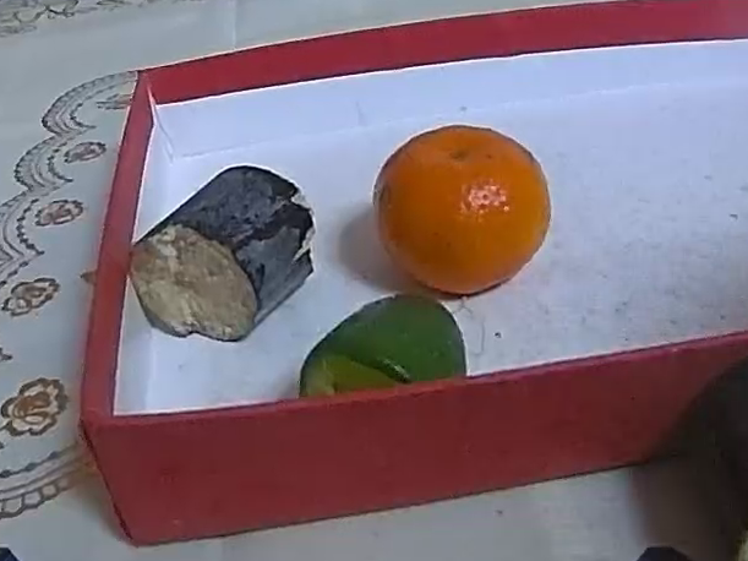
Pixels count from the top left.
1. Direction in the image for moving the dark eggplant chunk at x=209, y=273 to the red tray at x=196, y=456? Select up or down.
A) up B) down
B
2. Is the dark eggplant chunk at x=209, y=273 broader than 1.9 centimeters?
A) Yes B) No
A
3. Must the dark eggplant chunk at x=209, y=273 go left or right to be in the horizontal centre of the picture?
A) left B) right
B
